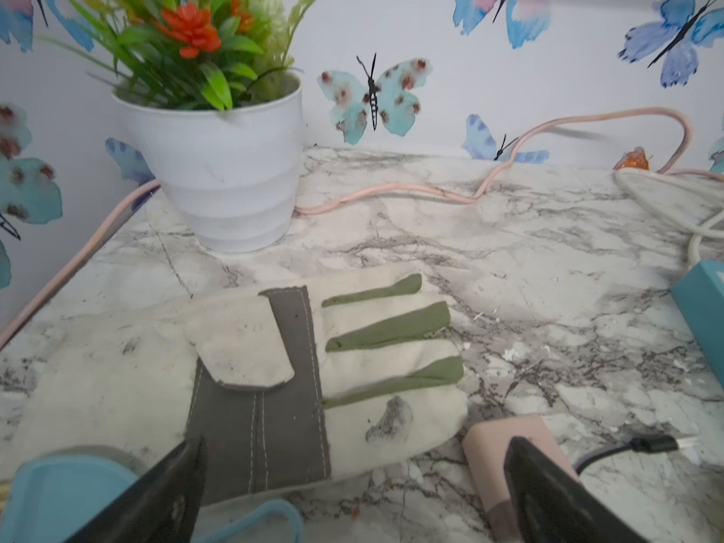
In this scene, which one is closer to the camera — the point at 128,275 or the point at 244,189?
the point at 244,189

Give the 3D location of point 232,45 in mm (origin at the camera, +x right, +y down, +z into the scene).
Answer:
(-74, -120, 172)

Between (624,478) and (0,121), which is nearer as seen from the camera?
(624,478)

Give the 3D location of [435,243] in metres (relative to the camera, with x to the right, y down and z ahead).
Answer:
(0.071, -0.025, 0.298)

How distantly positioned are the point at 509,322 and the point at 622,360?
75 mm

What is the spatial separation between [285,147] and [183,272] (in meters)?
0.128

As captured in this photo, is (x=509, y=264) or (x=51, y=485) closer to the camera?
(x=51, y=485)

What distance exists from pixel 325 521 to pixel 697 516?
186mm

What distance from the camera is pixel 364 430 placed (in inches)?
6.36

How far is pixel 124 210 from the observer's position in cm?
30.8

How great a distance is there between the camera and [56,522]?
12.4 cm

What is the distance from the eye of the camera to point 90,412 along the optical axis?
161 mm

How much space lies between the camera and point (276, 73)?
221 mm

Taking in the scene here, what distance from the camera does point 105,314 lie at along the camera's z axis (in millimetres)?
208

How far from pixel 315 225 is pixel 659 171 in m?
0.522

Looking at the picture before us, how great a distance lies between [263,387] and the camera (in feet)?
0.579

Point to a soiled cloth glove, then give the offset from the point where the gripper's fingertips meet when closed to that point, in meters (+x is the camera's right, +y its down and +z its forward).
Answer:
(240, 376), offset (-0.070, 0.007, 0.085)

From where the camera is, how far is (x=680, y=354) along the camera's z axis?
0.742 ft
